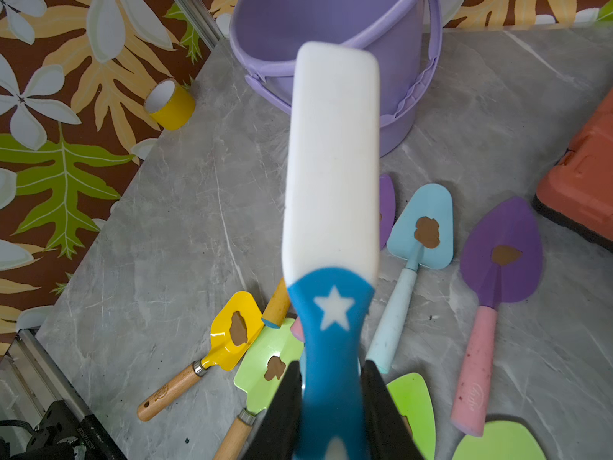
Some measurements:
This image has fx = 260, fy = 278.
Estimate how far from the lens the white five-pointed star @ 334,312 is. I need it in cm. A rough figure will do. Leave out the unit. 8
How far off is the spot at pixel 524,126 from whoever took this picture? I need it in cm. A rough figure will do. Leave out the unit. 29
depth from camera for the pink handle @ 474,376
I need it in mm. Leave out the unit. 211
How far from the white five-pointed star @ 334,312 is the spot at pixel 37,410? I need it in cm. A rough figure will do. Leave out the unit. 63
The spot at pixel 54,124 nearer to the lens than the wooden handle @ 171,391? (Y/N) N
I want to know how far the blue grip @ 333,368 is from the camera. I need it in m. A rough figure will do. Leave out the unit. 0.07
